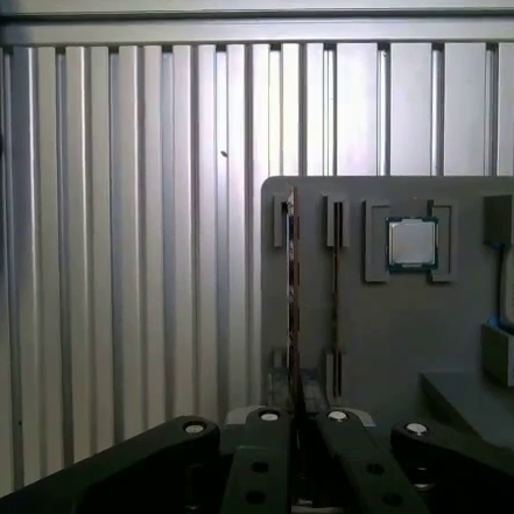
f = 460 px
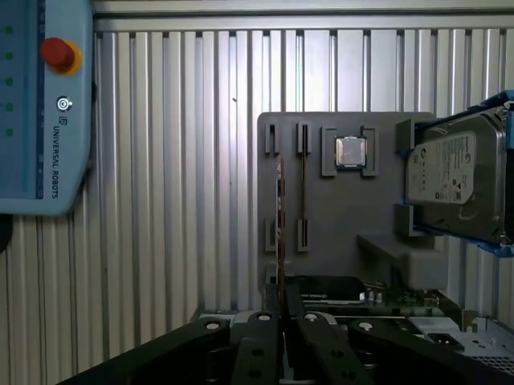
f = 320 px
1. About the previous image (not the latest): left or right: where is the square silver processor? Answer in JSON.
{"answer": "right"}
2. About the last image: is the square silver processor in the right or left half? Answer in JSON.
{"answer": "right"}
